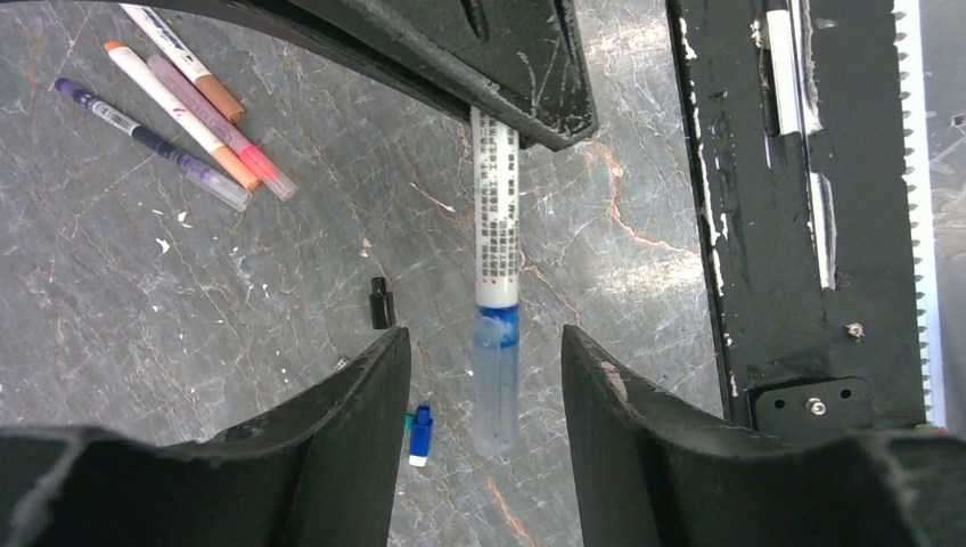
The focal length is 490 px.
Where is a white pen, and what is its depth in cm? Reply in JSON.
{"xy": [155, 25], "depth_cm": 30.6}
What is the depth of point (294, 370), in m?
0.343
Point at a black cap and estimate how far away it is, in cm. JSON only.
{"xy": [381, 299], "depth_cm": 32.0}
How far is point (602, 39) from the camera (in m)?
0.290
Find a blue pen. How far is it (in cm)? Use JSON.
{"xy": [494, 137], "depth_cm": 11.4}
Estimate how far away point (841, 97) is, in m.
0.282
